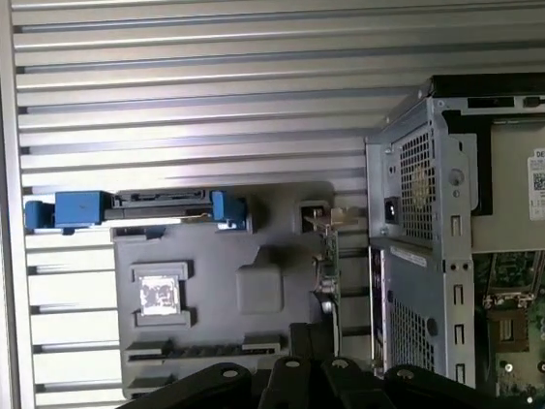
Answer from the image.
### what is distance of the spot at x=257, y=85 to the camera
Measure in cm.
38.2 cm.

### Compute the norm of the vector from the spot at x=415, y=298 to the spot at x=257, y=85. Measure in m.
0.248 m.

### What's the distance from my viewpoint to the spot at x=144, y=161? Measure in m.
0.382 m.

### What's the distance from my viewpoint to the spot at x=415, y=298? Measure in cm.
24.8 cm.

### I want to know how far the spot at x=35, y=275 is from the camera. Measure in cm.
38.1 cm.

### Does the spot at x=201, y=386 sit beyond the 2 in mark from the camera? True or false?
True.

